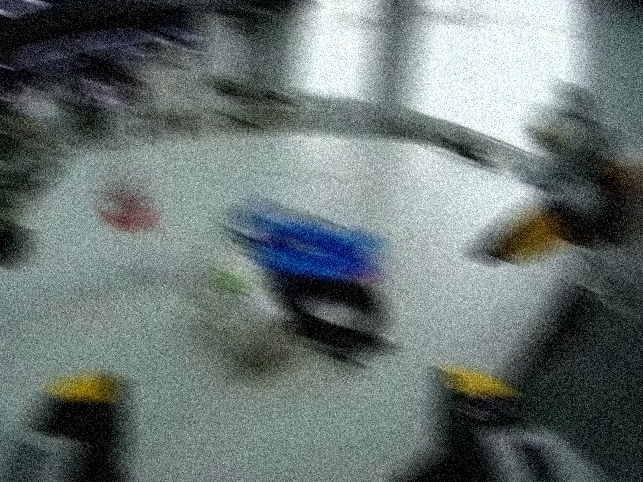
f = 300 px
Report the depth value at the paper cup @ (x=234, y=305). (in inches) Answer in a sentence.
Measured from the camera, the paper cup @ (x=234, y=305) is 8.1 inches away.
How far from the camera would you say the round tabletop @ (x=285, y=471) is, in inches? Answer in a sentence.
The depth of the round tabletop @ (x=285, y=471) is 5.8 inches.
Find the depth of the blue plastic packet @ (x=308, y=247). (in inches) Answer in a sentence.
The camera's distance to the blue plastic packet @ (x=308, y=247) comes out to 13.3 inches.
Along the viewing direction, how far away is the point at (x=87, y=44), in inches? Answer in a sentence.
The depth of the point at (x=87, y=44) is 129.5 inches.
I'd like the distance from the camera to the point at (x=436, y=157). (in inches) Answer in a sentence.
The estimated depth of the point at (x=436, y=157) from the camera is 51.2 inches.
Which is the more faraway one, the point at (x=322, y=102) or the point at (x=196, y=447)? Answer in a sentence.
For the point at (x=322, y=102) versus the point at (x=196, y=447), the deeper object is the point at (x=322, y=102).
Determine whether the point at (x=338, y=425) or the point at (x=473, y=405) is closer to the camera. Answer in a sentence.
For the point at (x=338, y=425) versus the point at (x=473, y=405), closer to the camera is the point at (x=473, y=405).
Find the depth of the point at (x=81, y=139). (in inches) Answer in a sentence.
Seen from the camera, the point at (x=81, y=139) lies at a depth of 70.2 inches.
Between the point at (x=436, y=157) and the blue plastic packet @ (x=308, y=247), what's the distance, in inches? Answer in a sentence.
The Euclidean distance from the point at (x=436, y=157) to the blue plastic packet @ (x=308, y=247) measures 47.0 inches.
